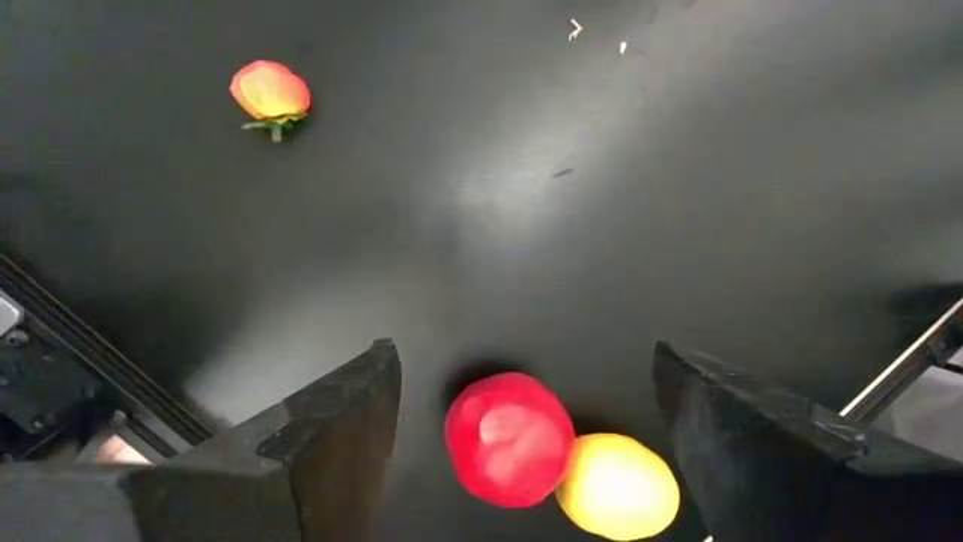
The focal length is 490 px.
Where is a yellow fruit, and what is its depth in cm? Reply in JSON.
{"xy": [617, 494], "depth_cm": 26.8}
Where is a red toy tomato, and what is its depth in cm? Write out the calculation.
Pixel: (509, 431)
Edges: (490, 376), (533, 505)
Apparent span = sqrt((533 - 490)^2 + (505 - 376)^2) = 136 px
Actual span ≈ 6.9 cm
Depth = focal length * actual span / apparent span = 490 * 6.9 / 136 = 24.9 cm
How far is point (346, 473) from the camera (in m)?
0.075
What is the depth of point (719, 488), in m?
0.081
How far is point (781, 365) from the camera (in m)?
0.335
